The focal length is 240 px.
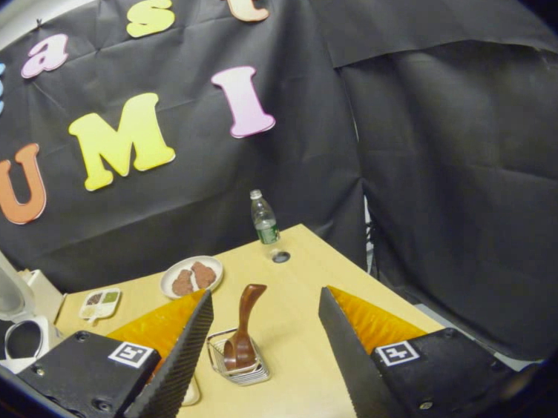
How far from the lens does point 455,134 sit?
569mm

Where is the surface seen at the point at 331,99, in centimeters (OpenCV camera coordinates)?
(22.8, -51.8, 89.4)

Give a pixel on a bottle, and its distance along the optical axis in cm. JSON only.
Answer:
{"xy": [264, 219], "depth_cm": 64.3}

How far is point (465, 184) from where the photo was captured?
60.1 cm

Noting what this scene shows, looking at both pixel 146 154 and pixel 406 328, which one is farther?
pixel 146 154

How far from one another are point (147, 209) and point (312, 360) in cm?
73.5

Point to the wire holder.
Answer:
(238, 367)

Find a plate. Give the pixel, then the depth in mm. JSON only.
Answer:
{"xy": [191, 276], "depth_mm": 663}

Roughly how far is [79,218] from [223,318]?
672mm

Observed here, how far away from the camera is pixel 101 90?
592 mm

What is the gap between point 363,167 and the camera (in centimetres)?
99.7

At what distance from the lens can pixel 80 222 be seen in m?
0.654

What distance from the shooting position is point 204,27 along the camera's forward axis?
2.198 feet

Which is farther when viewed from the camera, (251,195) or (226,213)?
(226,213)

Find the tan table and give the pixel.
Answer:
[298,402]

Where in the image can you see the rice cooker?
(25,339)

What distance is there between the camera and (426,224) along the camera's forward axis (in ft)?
2.610

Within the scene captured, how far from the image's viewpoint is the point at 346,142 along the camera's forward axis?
0.967 meters

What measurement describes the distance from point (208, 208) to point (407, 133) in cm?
78.9

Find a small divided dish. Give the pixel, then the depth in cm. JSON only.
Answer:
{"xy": [100, 304], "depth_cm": 54.3}

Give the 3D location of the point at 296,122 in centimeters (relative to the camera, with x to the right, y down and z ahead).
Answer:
(7.3, -38.8, 89.3)

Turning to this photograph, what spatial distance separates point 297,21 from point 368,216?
1.117 metres
